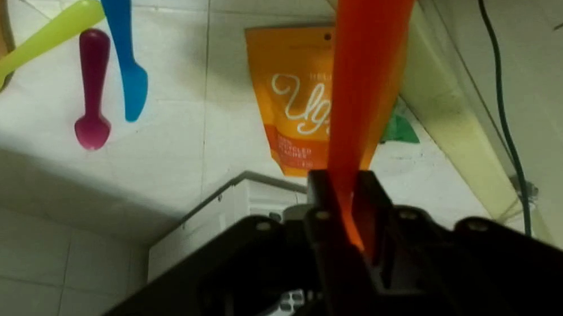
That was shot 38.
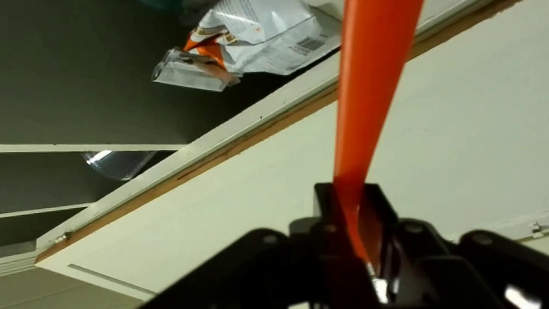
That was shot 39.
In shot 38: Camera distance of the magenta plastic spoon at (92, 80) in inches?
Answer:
14.1 in
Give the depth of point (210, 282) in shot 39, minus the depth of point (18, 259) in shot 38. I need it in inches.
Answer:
-17.4 in
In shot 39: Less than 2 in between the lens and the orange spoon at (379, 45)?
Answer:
no
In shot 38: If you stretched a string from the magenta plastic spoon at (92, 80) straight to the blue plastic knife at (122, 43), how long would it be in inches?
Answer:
2.0 in
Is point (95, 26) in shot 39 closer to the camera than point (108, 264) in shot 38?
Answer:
yes
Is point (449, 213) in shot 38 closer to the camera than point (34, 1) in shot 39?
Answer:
no
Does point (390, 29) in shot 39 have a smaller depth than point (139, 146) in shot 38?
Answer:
yes
